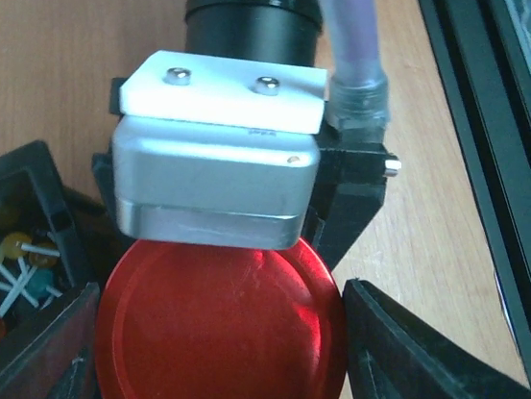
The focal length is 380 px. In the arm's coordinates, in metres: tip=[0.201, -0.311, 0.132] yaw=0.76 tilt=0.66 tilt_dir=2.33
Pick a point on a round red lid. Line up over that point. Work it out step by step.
Round red lid: pixel (201, 321)
Going straight down, the gripper lands at: (222, 307)
Error right in the picture ≈ -0.005 m
Error up in the picture ≈ -0.002 m
Picture right, in the arm's axes = (cos(yaw), sin(yaw)) = (cos(0.76), sin(0.76)) = (0.725, 0.689)
Picture up, in the arm's axes = (-sin(yaw), cos(yaw)) = (-0.689, 0.725)
Move = error right × picture right + error up × picture up = -0.005 × (0.725, 0.689) + (-0.002) × (-0.689, 0.725) = (-0.002, -0.005) m
New position = tip + move = (0.201, -0.311) + (-0.002, -0.005) = (0.199, -0.316) m
Length of the move = √((-0.002)² + (-0.005)²) = 0.005 m
Already lined up (within 0.02 m)? 0.005 < 0.02, so yes
